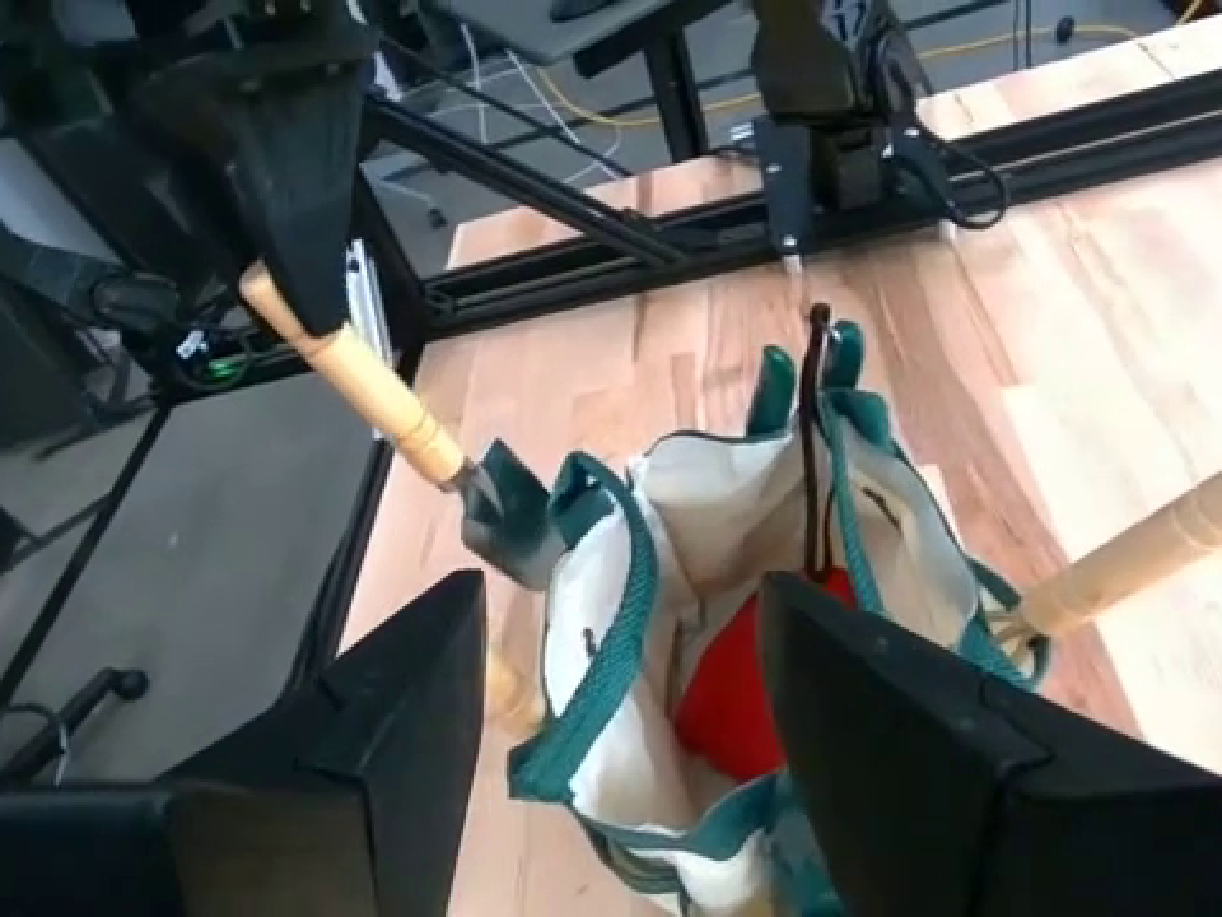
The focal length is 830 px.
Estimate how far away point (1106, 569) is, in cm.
24.9
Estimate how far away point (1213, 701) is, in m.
0.33
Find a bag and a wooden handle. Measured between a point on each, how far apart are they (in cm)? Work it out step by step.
Bag: at (681, 533), depth ≈ 36.4 cm
Wooden handle: at (342, 357), depth ≈ 24.6 cm
Offset across the image ≈ 13.5 cm
Depth offset = 36.4 - 24.6 = 11.8 cm
Total distance = √(offset across the image² + depth offset²) = √(13.5² + 11.8²) = 17.9 cm
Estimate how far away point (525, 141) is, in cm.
283.2
